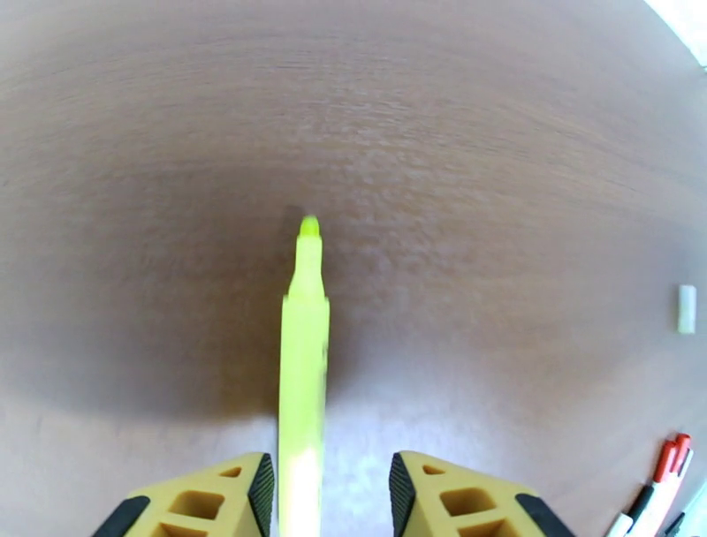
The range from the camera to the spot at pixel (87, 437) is 108 mm.
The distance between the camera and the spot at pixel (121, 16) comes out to 105 mm.
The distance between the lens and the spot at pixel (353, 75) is 126 mm.
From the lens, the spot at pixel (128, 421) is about 112 mm away.
